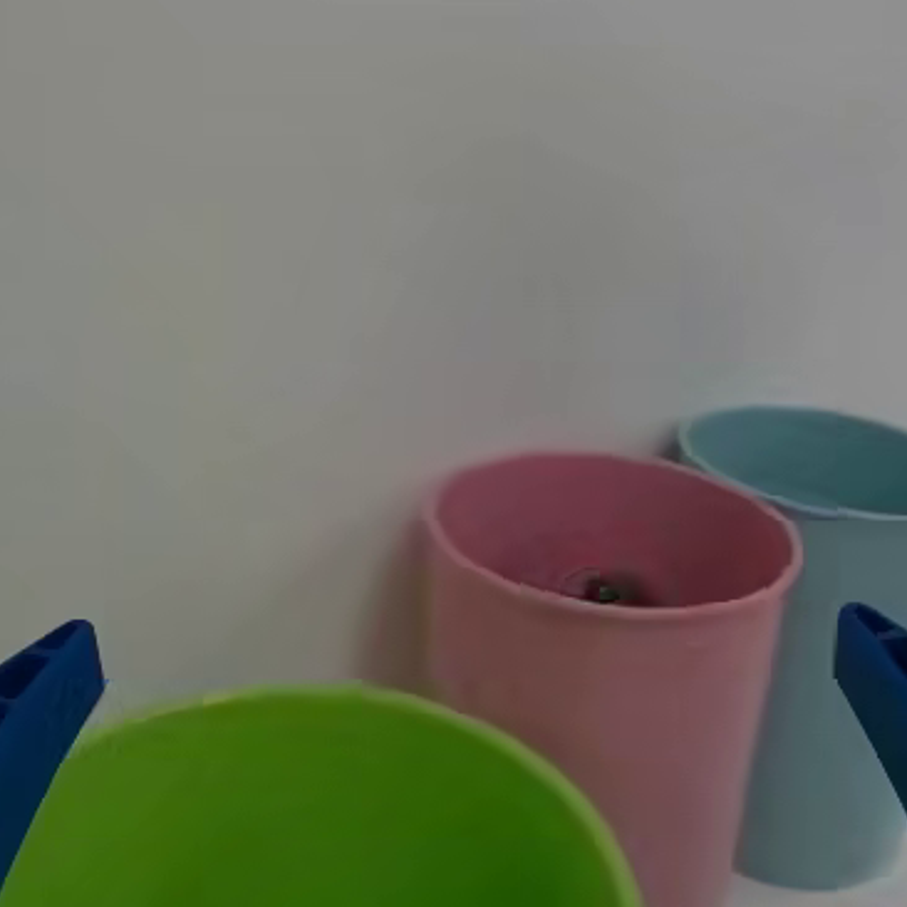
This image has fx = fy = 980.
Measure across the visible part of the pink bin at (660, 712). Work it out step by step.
Real span: about 13.3 cm
Edges: (443, 697), (746, 765)
Span in pixels = sqrt((746 - 443)^2 + (765 - 697)^2) = 311 px
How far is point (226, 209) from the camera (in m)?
0.379
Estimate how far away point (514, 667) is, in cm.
37.7
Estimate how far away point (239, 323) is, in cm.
39.4
